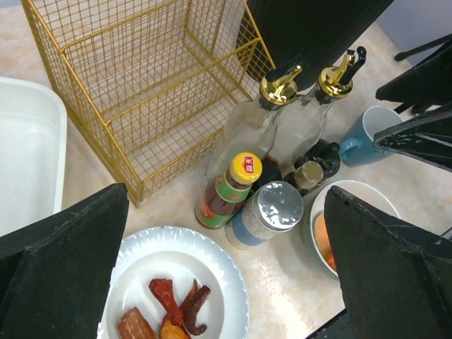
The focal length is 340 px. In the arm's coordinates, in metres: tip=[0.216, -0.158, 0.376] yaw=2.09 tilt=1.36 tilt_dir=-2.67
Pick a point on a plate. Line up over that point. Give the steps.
Plate: at (171, 252)
Where the gripper would land: (166, 283)
Error right in the image ≈ 0.003 m
Error up in the image ≈ 0.038 m
Image right, in the arm's axes = (cos(yaw), sin(yaw)) = (cos(2.09), sin(2.09)) = (-0.496, 0.868)
Image up, in the arm's axes = (-sin(yaw), cos(yaw)) = (-0.868, -0.496)
Move = error right · image right + error up · image up = 0.003 · (-0.496, 0.868) + 0.038 · (-0.868, -0.496) = (-0.034, -0.016) m
New position = tip + move = (0.216, -0.158) + (-0.034, -0.016) = (0.182, -0.174) m
Length of the move = √((-0.034)² + (-0.016)²) = 0.038 m
Already lined up (within 0.02 m)? 0.038 ≥ 0.02, so no
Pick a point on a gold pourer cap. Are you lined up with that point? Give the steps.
Gold pourer cap: at (278, 90)
Where the gripper would land: (166, 283)
Error right in the image ≈ 0.073 m
Error up in the image ≈ 0.142 m
Image right, in the arm's axes = (cos(yaw), sin(yaw)) = (cos(2.09), sin(2.09)) = (-0.496, 0.868)
Image up, in the arm's axes = (-sin(yaw), cos(yaw)) = (-0.868, -0.496)
Move = error right · image right + error up · image up = 0.073 · (-0.496, 0.868) + 0.142 · (-0.868, -0.496) = (-0.159, -0.007) m
New position = tip + move = (0.216, -0.158) + (-0.159, -0.007) = (0.057, -0.165) m
Length of the move = √((-0.159)² + (-0.007)²) = 0.159 m
Lined up (within 0.02 m)? 0.159 ≥ 0.02, so no
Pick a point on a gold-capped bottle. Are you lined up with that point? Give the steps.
Gold-capped bottle: at (250, 128)
Where the gripper would land: (166, 283)
Error right in the image ≈ 0.064 m
Error up in the image ≈ 0.138 m
Image right, in the arm's axes = (cos(yaw), sin(yaw)) = (cos(2.09), sin(2.09)) = (-0.496, 0.868)
Image up, in the arm's axes = (-sin(yaw), cos(yaw)) = (-0.868, -0.496)
Move = error right · image right + error up · image up = 0.064 · (-0.496, 0.868) + 0.138 · (-0.868, -0.496) = (-0.152, -0.013) m
New position = tip + move = (0.216, -0.158) + (-0.152, -0.013) = (0.064, -0.171) m
Length of the move = √((-0.152)² + (-0.013)²) = 0.153 m
Lined up (within 0.02 m)? 0.153 ≥ 0.02, so no
